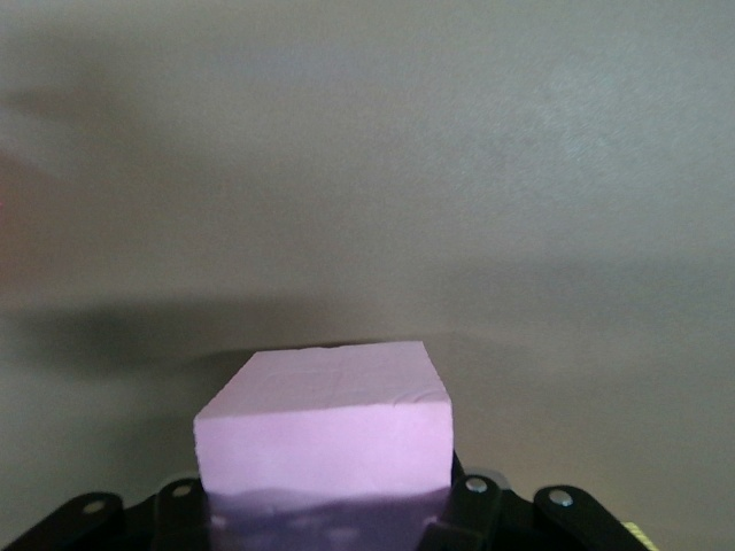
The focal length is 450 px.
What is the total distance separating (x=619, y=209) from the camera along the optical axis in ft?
0.658

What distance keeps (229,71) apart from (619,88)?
0.173 m

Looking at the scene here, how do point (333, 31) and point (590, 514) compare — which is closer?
point (590, 514)

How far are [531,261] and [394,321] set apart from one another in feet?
0.225

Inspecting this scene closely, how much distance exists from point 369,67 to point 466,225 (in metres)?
0.082

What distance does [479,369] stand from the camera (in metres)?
0.209

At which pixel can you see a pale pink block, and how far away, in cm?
(327,426), 10.1 cm

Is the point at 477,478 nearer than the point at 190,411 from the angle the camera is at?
Yes

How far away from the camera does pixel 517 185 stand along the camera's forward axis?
0.200 metres

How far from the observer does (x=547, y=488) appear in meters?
0.110

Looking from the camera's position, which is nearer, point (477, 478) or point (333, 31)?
point (477, 478)

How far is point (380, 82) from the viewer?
7.67 inches

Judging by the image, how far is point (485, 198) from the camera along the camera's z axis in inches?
7.88

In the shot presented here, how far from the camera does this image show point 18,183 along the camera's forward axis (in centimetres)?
20.0

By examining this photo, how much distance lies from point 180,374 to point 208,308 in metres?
0.035

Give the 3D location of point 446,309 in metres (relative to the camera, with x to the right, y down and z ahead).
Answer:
(0.035, 0.015, 0.206)

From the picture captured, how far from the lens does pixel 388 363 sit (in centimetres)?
14.2

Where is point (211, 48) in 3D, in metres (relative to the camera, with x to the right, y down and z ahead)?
(-0.070, -0.100, 0.193)
